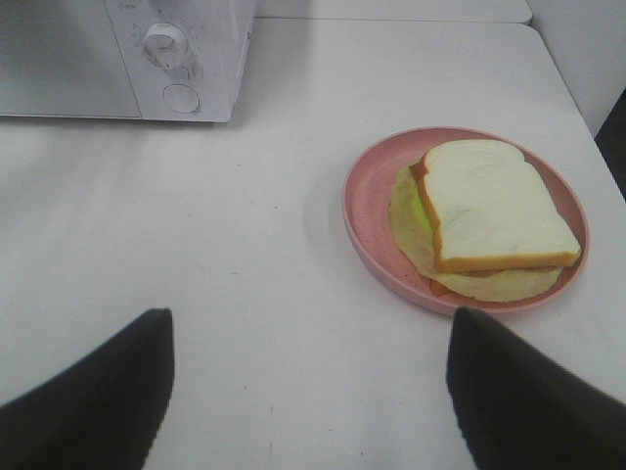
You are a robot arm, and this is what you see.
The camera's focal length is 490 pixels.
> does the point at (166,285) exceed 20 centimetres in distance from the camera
yep
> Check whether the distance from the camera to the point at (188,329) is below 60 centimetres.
yep
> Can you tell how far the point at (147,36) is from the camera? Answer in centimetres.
42.5 centimetres
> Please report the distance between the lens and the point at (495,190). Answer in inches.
16.1 inches
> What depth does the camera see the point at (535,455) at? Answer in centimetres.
8.2 centimetres
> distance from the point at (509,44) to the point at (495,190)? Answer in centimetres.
33.1 centimetres
